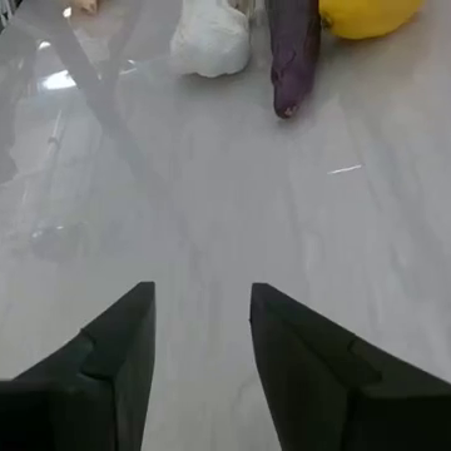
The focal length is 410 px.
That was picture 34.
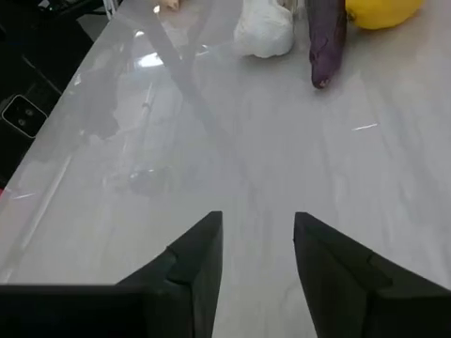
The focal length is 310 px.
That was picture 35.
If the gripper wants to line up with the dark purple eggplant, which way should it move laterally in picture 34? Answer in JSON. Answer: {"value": "right"}
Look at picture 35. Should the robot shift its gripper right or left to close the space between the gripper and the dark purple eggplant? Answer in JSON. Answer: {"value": "right"}
